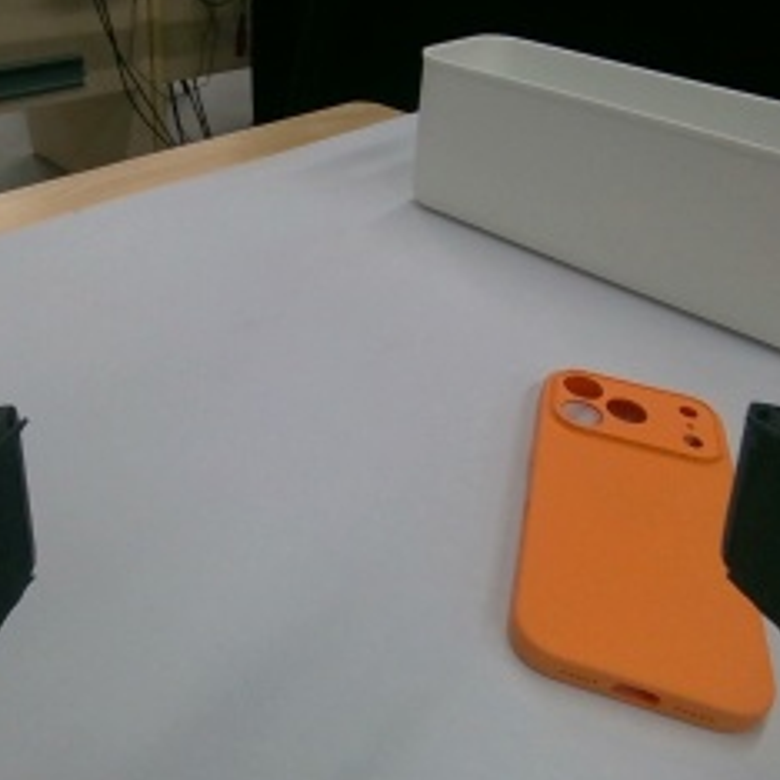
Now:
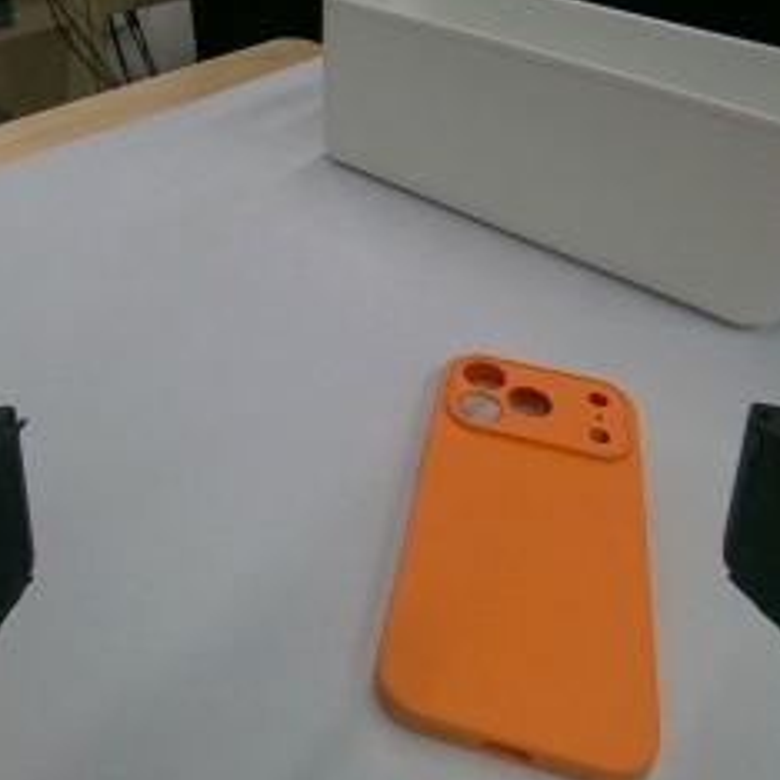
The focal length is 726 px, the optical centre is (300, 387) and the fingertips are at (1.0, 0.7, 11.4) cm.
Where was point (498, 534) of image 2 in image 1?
[611, 516]
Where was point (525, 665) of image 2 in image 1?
[647, 622]
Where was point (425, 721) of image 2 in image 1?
[560, 664]
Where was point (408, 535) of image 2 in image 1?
[529, 512]
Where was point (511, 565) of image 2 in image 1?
[625, 541]
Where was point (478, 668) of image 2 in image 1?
[605, 622]
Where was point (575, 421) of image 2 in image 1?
[669, 428]
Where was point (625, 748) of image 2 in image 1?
[744, 694]
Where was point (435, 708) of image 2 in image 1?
[570, 653]
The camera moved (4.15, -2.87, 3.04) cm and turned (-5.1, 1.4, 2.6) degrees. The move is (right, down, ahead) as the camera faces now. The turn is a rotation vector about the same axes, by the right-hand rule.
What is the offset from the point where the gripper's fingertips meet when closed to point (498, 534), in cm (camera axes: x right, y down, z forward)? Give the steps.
In image 1: (611, 516)
Lens distortion: small
With the camera's turn undone = (611, 516) rotated by (5.1, -1.4, -2.6) degrees = (591, 436)
Shift in y = 436 − 534 = -98 px
Pixels from centre = 436 − 387 = 49 px
Depth = (focal length × move down − pixels from centre × move ahead) / shift = (726 × (-2.87) − 49 × 3.04) / (-98) = (-2083.62 − 148.96) / (-98) = -2232.58 / (-98) = 22.8 cm
Right of the camera = (x − centre x) × depth / focal length = (498 − 300) × 22.8 / 726 = 6.2 cm
Down from the camera = (y − centre y) × depth / focal length = (534 − 387) × 22.8 / 726 = 4.6 cm
From the fingertips = (right, down, depth) − fingertips = (6.2, 4.6, 22.8) − (1.0, 0.7, 11.4) = (5.2, 3.9, 11.4) cm
Between the fingers? no
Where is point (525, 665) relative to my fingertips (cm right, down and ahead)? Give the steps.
In image 1: (647, 622)
Lens distortion: small
With the camera's turn undone = (647, 622) rotated by (5.1, -1.4, -2.6) degrees = (626, 535)
Shift in y = 535 − 665 = -130 px
Pixels from centre = 535 − 387 = 148 px
Depth = (focal length × move down − pixels from centre × move ahead) / shift = (726 × (-2.87) − 148 × 3.04) / (-130) = (-2083.62 − 449.92) / (-130) = -2533.54 / (-130) = 19.5 cm
Right of the camera = (x − centre x) × depth / focal length = (525 − 300) × 19.5 / 726 = 6.0 cm
Down from the camera = (y − centre y) × depth / focal length = (665 − 387) × 19.5 / 726 = 7.5 cm
From the fingertips = (right, down, depth) − fingertips = (6.0, 7.5, 19.5) − (1.0, 0.7, 11.4) = (5.0, 6.8, 8.1) cm
Between the fingers? no
